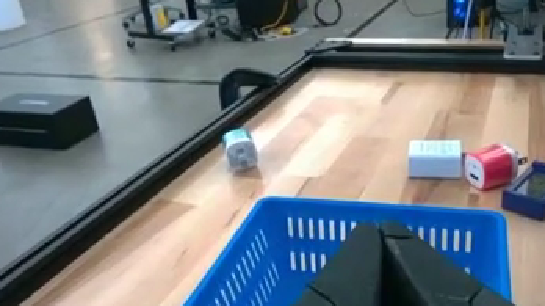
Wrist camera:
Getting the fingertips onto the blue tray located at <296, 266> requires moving 3.4 centimetres left, 13.1 centimetres down and 19.6 centimetres forward.
